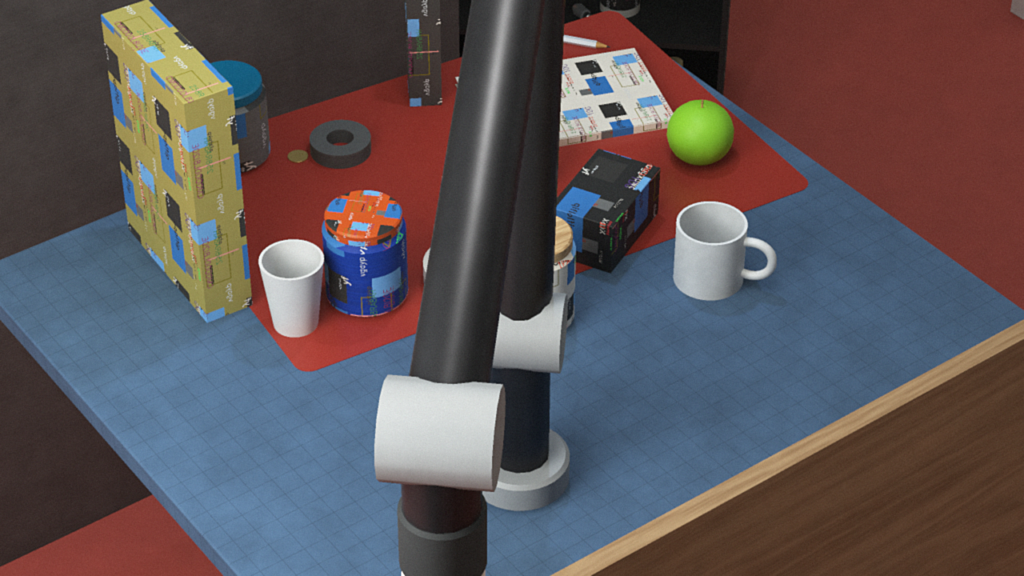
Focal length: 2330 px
Operator: In this picture, how far from the camera is the coin near (298, 156), in meters?
Robot: About 2.72 metres
Operator: Estimate how far from the lens the jar near (365, 254) is. (in meters)
Robot: About 2.44 metres
Operator: The mug near (714, 251) is less than 3 metres from camera, true? True or false?
Robot: True
Operator: How far away from the viewer does point (650, 543) sit, in meters?
Robot: About 1.99 metres
Operator: How far does the camera sit from point (574, 362), in meters?
Robot: About 2.44 metres
Operator: What is the distance between the camera and point (969, 32), in meters?
Robot: About 4.40 metres
Operator: quick check: point (535, 486) or point (577, 112) closer to cam?
Robot: Point (535, 486)
